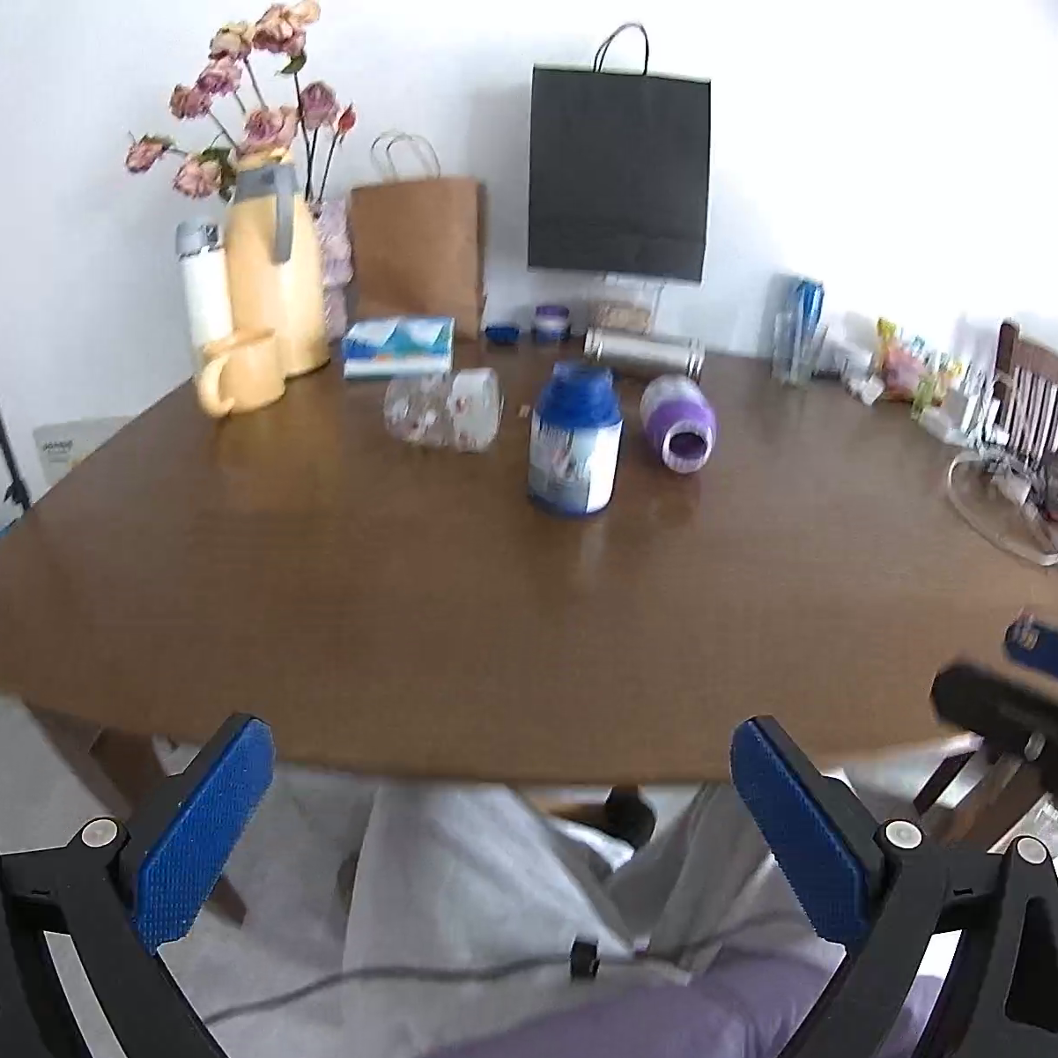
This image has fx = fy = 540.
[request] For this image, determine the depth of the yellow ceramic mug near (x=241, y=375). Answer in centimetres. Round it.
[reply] 53 centimetres
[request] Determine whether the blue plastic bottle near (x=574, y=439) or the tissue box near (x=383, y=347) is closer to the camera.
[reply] The blue plastic bottle
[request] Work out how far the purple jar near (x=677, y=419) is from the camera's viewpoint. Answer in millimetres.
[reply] 422 millimetres
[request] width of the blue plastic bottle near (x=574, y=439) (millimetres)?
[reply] 61 millimetres
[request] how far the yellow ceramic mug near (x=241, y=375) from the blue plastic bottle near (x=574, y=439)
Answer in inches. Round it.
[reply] 16 inches
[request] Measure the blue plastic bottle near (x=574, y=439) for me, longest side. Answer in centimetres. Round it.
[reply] 11 centimetres
